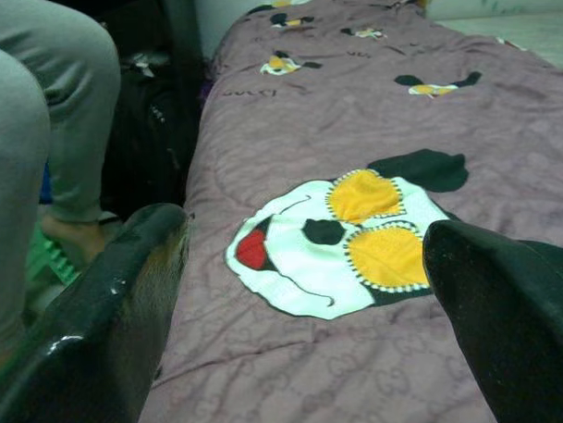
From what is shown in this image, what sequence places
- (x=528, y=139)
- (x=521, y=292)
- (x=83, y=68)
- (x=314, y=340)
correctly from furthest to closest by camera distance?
(x=83, y=68), (x=528, y=139), (x=314, y=340), (x=521, y=292)

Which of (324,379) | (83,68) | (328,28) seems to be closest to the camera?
(324,379)

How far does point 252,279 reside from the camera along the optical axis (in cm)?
27.8

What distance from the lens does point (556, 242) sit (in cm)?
27.5

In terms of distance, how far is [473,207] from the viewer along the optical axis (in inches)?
12.73

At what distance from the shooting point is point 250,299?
0.859ft

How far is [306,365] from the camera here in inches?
7.88

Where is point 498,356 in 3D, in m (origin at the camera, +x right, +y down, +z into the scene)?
(0.040, 0.027, 0.070)

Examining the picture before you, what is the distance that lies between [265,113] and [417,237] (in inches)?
14.33

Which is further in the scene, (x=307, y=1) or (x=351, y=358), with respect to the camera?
(x=307, y=1)

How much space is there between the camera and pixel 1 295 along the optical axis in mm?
522

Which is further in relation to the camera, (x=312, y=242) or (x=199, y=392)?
(x=312, y=242)

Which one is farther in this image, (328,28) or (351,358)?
(328,28)

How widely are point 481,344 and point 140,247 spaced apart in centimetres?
7.0

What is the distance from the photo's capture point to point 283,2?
124.0 centimetres

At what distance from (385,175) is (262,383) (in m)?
0.25

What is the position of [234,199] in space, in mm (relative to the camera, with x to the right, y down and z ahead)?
(-47, -12, 376)

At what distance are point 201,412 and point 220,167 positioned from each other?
0.30 meters

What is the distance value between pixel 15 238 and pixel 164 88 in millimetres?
649

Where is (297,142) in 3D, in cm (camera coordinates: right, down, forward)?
(2.0, -9.0, 48.2)

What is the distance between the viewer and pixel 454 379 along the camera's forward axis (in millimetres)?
179

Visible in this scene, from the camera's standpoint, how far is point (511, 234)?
28.6 cm
